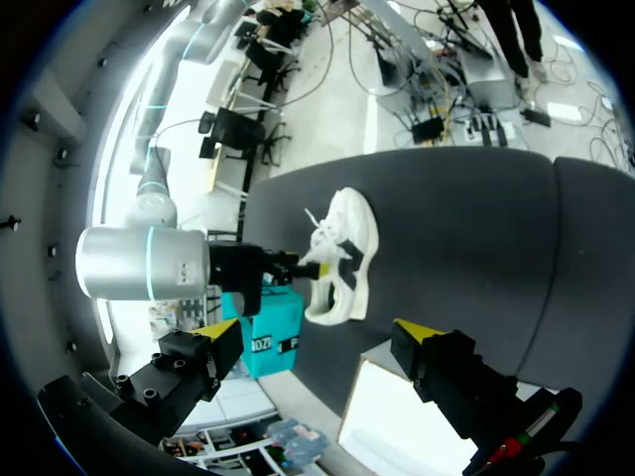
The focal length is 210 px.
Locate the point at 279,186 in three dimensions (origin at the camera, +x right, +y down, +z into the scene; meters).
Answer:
(-0.154, -0.221, 0.781)

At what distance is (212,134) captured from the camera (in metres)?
1.80

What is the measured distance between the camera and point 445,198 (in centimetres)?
30.4

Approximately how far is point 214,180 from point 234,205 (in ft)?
2.54

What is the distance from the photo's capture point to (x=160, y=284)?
0.635 feet

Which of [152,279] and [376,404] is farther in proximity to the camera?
[376,404]

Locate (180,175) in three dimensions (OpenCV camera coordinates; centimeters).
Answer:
(-205.3, -102.2, 248.5)

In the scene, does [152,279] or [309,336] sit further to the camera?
[309,336]

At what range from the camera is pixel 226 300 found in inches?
33.61

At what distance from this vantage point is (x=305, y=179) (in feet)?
2.11

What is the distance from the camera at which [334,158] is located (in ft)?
5.58

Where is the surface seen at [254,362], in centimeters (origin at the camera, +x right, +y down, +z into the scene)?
(-19.5, 35.7, 53.9)

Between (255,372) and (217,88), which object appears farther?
(217,88)

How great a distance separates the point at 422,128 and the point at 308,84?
6.545 feet

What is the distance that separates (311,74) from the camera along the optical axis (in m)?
2.10

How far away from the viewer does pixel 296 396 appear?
78.44 inches

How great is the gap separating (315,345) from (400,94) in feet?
3.87

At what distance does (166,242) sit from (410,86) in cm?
117.2

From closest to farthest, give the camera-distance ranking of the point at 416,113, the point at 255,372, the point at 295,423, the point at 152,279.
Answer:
the point at 152,279 < the point at 255,372 < the point at 416,113 < the point at 295,423

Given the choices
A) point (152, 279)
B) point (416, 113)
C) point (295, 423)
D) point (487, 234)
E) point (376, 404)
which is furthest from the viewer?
point (295, 423)

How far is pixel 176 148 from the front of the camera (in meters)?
2.36

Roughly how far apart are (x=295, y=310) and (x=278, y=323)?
6.4cm

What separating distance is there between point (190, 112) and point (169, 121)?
370 millimetres
